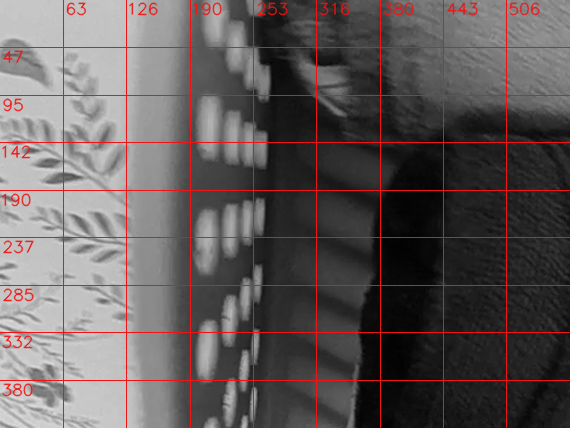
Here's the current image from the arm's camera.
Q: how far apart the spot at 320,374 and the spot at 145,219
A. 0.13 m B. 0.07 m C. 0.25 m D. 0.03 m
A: B. 0.07 m
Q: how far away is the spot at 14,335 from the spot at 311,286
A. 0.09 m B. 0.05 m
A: A. 0.09 m
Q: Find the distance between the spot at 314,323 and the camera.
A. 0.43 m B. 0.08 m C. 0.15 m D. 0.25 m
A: C. 0.15 m
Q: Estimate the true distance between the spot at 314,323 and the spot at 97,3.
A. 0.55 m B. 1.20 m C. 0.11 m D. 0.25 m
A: C. 0.11 m
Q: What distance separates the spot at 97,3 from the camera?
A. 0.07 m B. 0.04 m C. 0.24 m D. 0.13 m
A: D. 0.13 m
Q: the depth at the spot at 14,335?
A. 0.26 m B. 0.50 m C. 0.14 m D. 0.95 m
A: C. 0.14 m
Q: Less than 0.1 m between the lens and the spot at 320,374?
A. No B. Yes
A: A. No
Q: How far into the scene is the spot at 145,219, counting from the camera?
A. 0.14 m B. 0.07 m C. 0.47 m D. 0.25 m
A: A. 0.14 m
